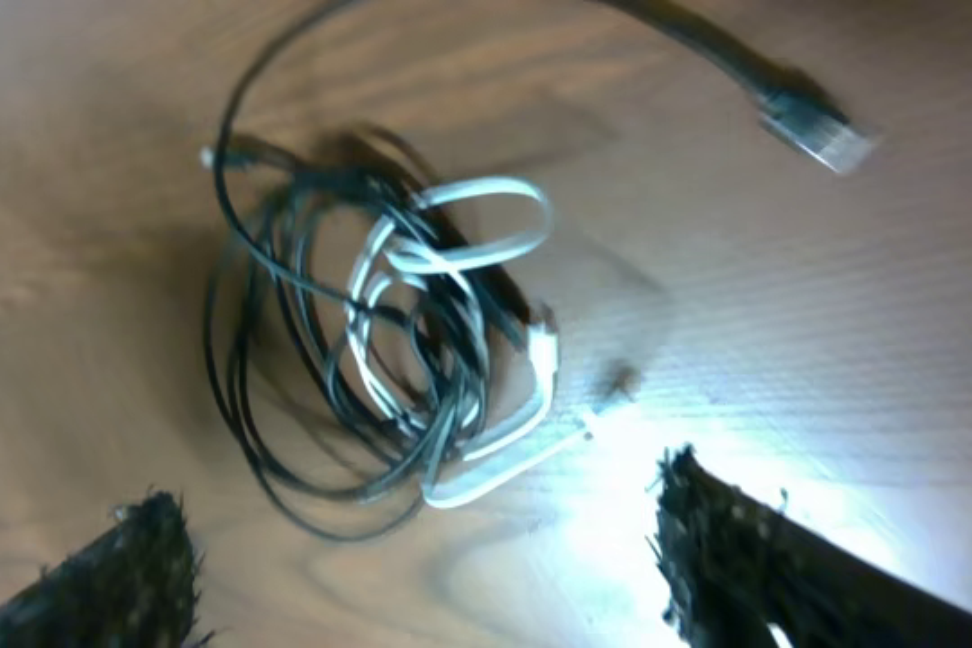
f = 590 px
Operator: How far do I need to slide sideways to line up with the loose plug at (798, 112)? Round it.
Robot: Right 5 in
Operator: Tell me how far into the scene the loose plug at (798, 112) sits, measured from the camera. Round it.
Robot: About 8 in
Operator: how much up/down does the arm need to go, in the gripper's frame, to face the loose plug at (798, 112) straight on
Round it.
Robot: Up 2 in
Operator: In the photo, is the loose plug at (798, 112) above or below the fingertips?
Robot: Above
